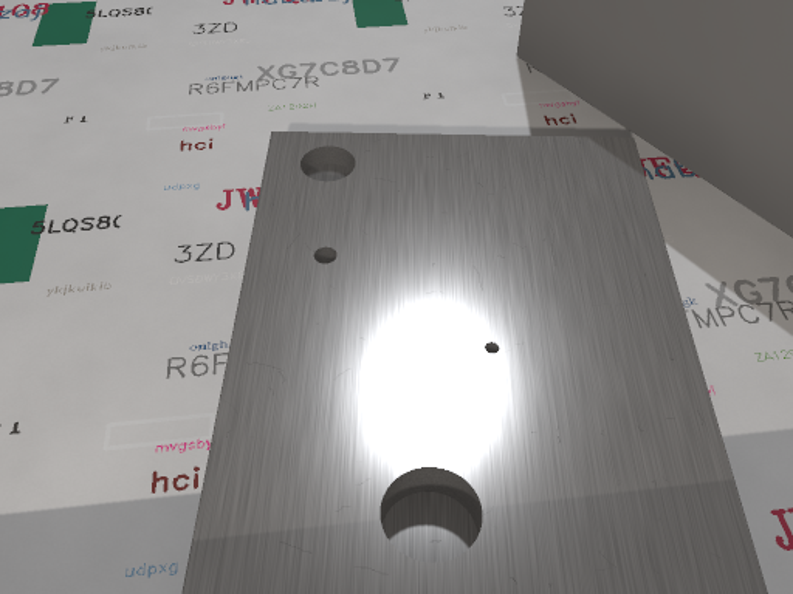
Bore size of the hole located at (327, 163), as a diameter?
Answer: around 2.2 centimeters
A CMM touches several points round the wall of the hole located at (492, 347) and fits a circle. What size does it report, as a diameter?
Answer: around 0.5 centimeters
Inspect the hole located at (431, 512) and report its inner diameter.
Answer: around 2.8 centimeters
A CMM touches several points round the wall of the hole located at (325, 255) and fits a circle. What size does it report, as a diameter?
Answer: around 0.8 centimeters
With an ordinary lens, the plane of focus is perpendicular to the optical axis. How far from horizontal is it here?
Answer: around 41°
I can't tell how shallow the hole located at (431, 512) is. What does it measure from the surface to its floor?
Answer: around 1.5 centimeters
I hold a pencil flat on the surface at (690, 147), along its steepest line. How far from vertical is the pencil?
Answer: around 0°
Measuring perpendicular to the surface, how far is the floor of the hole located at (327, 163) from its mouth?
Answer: around 0.9 centimeters
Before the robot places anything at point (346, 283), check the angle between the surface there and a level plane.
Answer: around 0°
